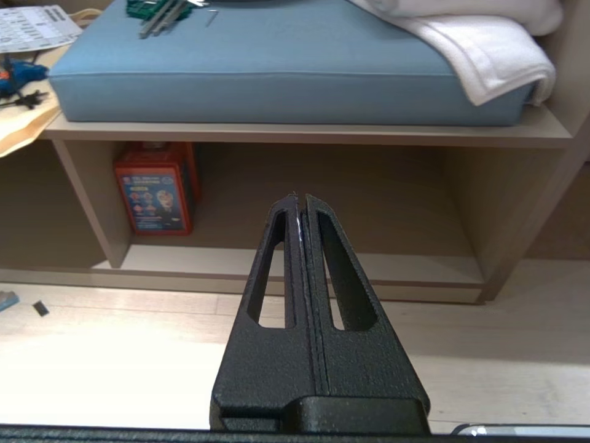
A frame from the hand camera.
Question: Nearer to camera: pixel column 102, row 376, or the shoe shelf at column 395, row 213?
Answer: pixel column 102, row 376

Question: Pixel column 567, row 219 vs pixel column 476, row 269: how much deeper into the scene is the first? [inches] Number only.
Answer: 8.2

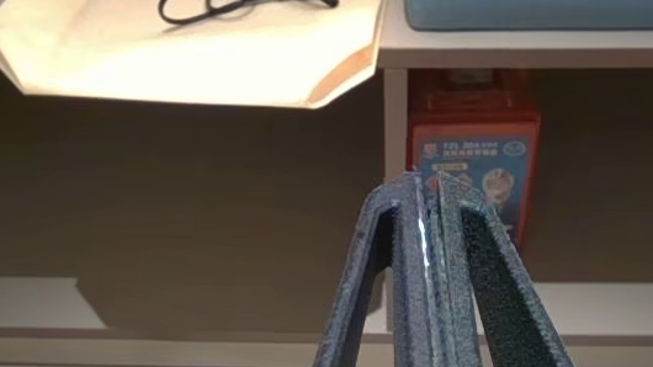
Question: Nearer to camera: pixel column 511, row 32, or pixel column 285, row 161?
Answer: pixel column 511, row 32

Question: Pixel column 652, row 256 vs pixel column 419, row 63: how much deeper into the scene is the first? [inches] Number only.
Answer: 10.8

